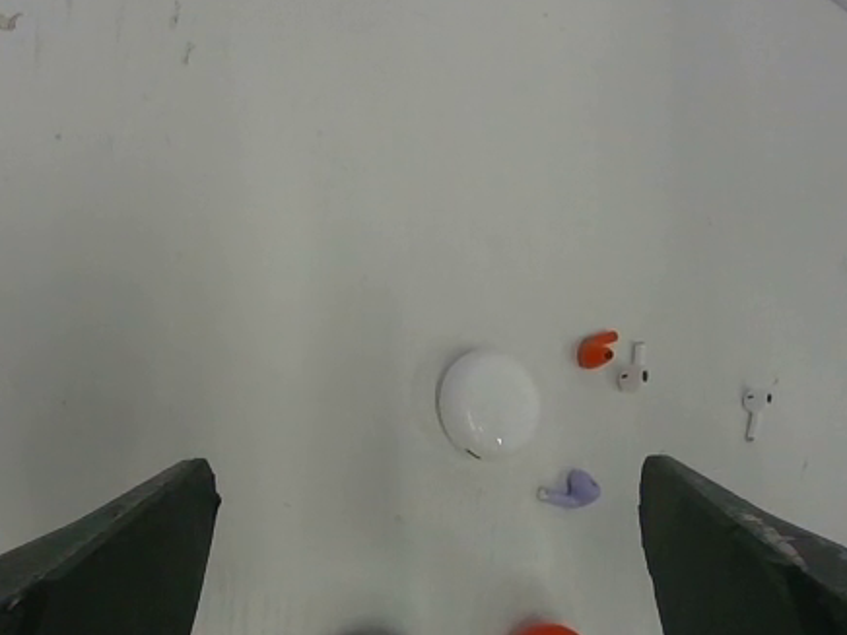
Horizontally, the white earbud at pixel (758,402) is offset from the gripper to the right.
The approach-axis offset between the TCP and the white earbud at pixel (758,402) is 19.7 centimetres.
